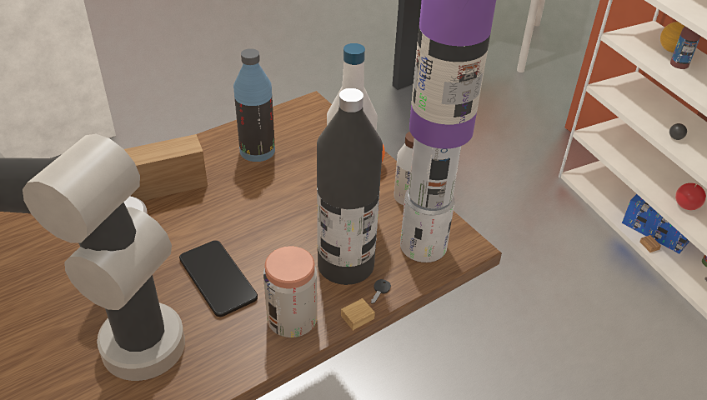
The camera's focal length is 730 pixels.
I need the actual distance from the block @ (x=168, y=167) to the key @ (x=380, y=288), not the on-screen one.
40.4 cm
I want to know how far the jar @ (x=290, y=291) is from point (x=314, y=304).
6.2 cm
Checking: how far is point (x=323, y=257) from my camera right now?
107.8 cm
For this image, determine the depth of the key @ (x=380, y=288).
108.7 cm
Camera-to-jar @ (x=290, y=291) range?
95.1 cm
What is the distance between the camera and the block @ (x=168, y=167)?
119.4 cm
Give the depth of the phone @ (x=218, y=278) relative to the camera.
108.6 cm
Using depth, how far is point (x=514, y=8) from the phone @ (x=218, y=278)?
242.1 cm
